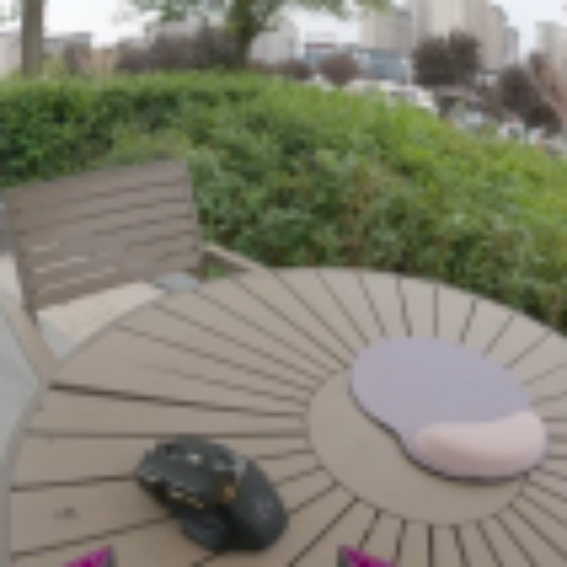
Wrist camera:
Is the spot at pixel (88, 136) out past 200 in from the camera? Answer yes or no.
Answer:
no
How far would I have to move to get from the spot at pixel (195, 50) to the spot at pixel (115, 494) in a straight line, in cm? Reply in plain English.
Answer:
The vector from the spot at pixel (195, 50) to the spot at pixel (115, 494) has a length of 612 cm.
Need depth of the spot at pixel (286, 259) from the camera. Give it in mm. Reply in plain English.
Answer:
From the lens, the spot at pixel (286, 259) is about 2447 mm away.
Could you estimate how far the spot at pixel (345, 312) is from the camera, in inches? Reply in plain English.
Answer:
From the lens, the spot at pixel (345, 312) is about 26 in away.
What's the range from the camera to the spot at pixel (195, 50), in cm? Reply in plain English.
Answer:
The camera sees the spot at pixel (195, 50) at a depth of 545 cm.
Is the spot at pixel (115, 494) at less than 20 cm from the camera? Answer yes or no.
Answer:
no
